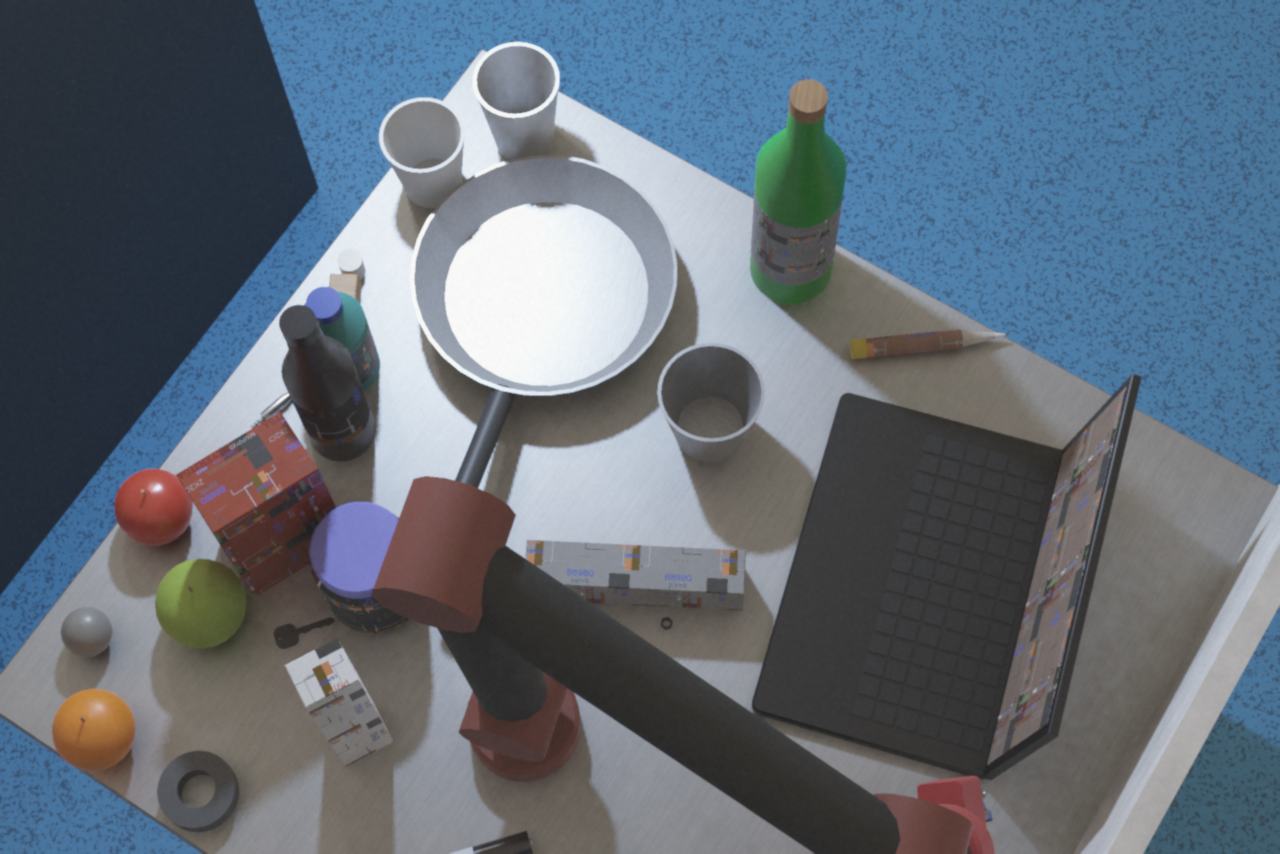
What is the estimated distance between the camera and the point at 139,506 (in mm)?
1768

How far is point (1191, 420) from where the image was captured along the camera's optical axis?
2.505 m

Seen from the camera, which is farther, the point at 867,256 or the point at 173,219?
the point at 867,256

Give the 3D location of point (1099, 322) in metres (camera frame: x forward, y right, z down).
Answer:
(2.556, 0.567, -0.129)

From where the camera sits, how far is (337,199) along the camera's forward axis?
8.672 ft

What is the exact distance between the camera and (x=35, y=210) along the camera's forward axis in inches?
82.09

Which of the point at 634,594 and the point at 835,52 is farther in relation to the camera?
the point at 835,52

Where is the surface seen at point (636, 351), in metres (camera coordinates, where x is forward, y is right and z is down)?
(1.838, -0.003, -0.067)

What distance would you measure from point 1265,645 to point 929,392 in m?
0.767

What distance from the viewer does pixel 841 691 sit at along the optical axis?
174.4 cm

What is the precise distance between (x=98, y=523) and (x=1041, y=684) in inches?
51.27

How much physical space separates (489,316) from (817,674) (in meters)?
0.445

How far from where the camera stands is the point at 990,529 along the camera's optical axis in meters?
1.795

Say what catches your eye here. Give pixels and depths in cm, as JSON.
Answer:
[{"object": "pan", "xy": [541, 282], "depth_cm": 190.2}, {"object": "cup", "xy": [518, 91], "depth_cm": 193.8}]

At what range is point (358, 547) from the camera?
1698 mm

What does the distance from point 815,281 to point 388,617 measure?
1.590 ft

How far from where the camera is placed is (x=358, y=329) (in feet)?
5.856

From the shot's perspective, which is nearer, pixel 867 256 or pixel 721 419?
pixel 721 419
